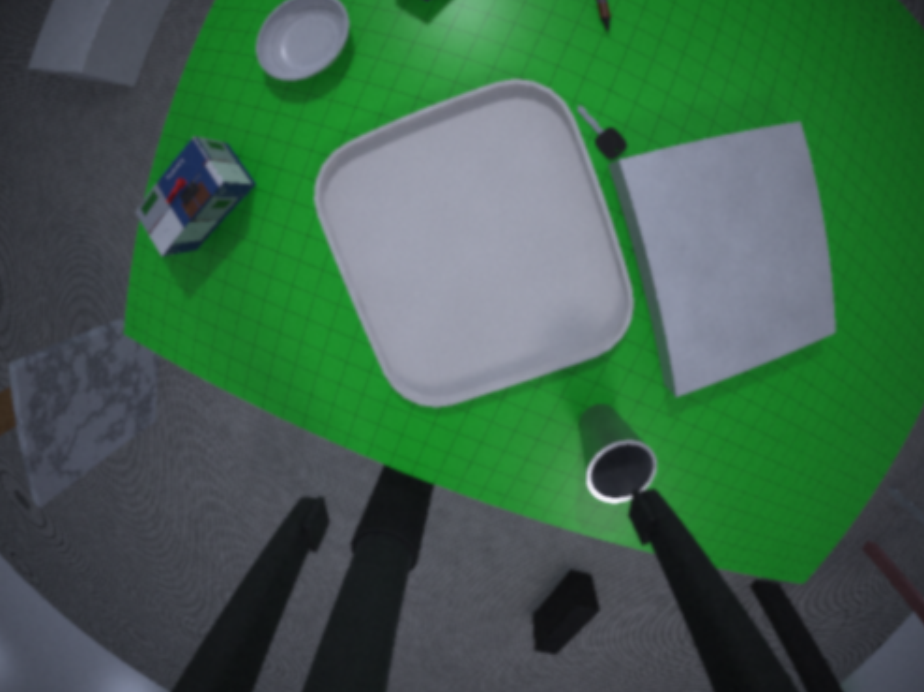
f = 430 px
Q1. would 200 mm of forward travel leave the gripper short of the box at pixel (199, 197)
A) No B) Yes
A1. B

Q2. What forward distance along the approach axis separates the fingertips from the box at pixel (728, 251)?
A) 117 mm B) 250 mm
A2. B

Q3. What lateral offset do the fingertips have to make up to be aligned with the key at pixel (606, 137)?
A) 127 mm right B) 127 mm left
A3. A

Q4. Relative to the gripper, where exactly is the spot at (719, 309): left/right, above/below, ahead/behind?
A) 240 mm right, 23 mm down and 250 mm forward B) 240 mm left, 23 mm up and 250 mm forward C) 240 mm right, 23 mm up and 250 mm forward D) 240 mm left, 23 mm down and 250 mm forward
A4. C

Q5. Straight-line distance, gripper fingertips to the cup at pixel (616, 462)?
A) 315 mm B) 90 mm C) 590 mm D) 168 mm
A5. A

